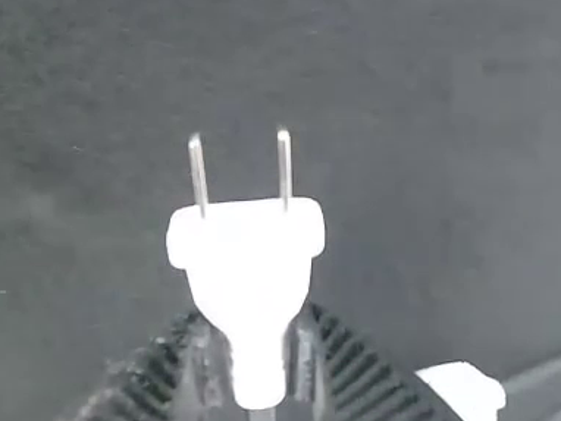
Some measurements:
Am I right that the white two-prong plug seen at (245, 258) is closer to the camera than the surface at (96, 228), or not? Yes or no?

yes

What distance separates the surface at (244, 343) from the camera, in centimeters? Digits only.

11.8

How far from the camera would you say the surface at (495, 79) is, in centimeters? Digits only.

23.4

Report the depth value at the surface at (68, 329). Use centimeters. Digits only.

20.7

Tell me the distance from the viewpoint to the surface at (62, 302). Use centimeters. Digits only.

20.3

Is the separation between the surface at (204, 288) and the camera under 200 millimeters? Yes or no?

yes

